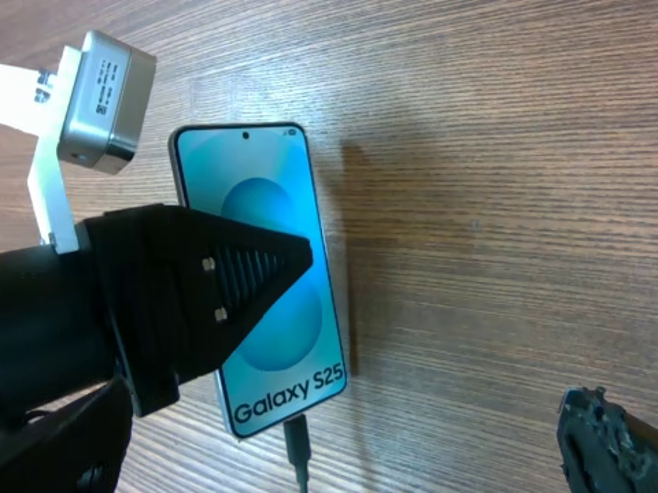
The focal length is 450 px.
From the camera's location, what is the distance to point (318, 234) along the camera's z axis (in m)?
0.229

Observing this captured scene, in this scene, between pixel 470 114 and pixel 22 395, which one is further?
pixel 470 114

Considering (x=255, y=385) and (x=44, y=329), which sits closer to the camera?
(x=44, y=329)

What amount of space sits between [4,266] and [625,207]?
23.3 cm

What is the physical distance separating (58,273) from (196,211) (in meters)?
0.051

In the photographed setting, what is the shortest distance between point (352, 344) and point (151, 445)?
0.655ft

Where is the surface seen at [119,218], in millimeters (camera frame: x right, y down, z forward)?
(-70, -9, 151)

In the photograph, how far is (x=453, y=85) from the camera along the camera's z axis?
21.3cm

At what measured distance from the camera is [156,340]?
15.5cm

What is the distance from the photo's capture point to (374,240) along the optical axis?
0.781 ft

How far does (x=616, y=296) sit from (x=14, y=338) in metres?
0.223

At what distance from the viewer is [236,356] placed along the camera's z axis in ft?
0.676

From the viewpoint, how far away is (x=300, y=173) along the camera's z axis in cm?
22.2

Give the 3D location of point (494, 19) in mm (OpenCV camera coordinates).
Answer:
(77, -106, 202)

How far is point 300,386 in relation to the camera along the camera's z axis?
0.226 meters

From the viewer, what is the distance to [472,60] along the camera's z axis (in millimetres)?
208

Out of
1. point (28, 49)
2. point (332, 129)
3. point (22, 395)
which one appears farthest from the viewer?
point (28, 49)
